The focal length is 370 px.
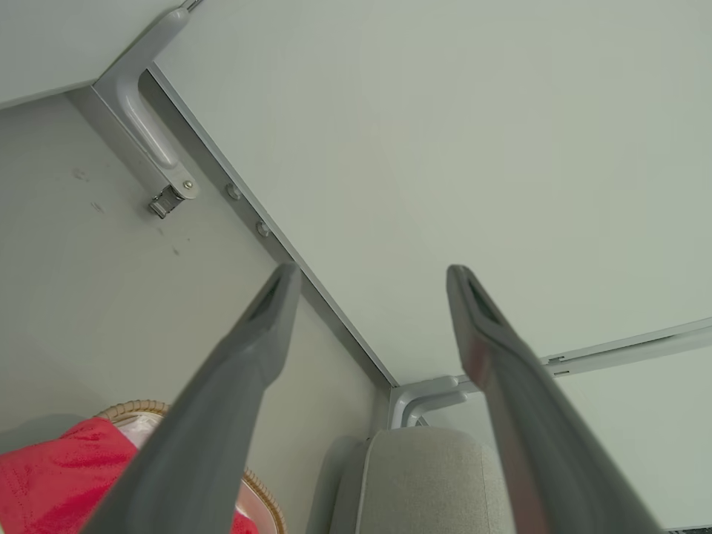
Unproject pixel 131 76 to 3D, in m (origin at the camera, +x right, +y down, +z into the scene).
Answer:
(-0.309, -0.264, 0.485)

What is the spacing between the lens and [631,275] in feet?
2.18

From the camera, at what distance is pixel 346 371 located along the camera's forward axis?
940 mm

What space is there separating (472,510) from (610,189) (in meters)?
0.56

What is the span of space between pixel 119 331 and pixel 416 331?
1.945 ft

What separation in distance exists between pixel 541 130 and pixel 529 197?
0.380ft

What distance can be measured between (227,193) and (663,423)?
1207mm

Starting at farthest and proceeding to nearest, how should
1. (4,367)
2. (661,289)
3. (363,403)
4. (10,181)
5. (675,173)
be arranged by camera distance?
(363,403) > (661,289) > (675,173) > (10,181) > (4,367)

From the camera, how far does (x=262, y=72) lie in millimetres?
566

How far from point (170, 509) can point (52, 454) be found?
0.995ft

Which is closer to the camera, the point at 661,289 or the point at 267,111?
the point at 267,111

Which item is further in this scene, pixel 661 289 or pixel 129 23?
pixel 661 289

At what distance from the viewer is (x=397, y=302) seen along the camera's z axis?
81.1 cm

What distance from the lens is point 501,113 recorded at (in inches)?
21.18

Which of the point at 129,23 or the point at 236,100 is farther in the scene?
the point at 236,100

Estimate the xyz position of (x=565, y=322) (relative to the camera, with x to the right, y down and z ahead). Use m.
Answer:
(0.450, 0.120, 0.766)

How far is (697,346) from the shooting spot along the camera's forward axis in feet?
2.40

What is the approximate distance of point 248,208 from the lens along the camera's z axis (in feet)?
2.66

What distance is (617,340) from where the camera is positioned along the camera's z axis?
77.2 cm

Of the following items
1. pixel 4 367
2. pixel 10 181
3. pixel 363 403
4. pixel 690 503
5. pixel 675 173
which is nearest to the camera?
pixel 4 367

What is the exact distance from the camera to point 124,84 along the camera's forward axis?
0.49 meters

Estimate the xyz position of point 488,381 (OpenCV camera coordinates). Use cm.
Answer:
(2.9, 2.5, 7.8)

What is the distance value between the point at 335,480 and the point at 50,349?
0.59 metres
